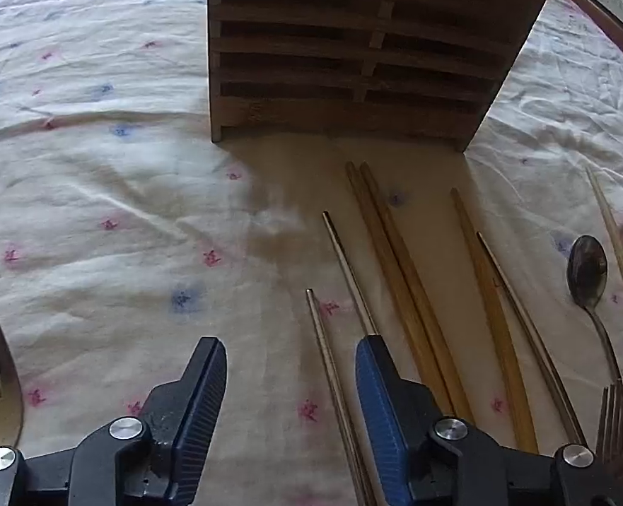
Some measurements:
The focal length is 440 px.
- Find the distance between the point at (x=61, y=359) and the camera. Use m.
= 0.13
- Who is nearer to the camera, the point at (x=93, y=331) or the small steel spoon at (x=586, y=273)?
= point at (x=93, y=331)
- How far off is the point at (x=170, y=242) from whoever took this picture? Use m.
= 0.17
- Quick one: the point at (x=404, y=331) or the point at (x=178, y=446), which is farther out from the camera?
= point at (x=404, y=331)
- Estimate the distance between the camera and the point at (x=73, y=393). Use m.
= 0.13
- Checking: how far is the point at (x=73, y=381) from my camera right now? Use m.
= 0.13
- Using depth, how far is the small steel spoon at (x=586, y=273) from the point at (x=178, y=446)? Use m.
= 0.20
